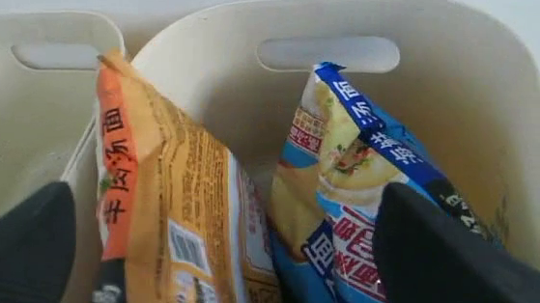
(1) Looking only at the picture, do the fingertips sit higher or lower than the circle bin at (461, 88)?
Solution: lower
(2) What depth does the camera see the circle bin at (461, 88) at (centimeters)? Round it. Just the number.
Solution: 22
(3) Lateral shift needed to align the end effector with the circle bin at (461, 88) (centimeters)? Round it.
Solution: 11 to the right
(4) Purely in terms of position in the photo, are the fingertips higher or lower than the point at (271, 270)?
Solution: higher
